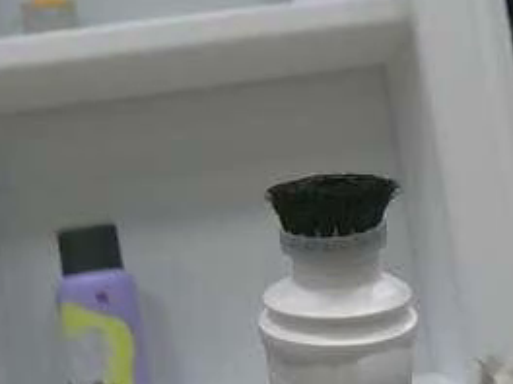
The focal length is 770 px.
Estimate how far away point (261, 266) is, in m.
0.491
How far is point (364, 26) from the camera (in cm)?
41.1
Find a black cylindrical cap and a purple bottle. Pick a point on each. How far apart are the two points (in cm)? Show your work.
Black cylindrical cap: pixel (86, 247), depth ≈ 41.4 cm
Purple bottle: pixel (98, 305), depth ≈ 40.8 cm
Offset across the image ≈ 3.2 cm
Depth offset = 41.4 − 40.8 = 0.6 cm
Total distance = √(offset across the image² + depth offset²) = √(3.2² + 0.6²) = 3.3 cm
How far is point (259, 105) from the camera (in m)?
0.492
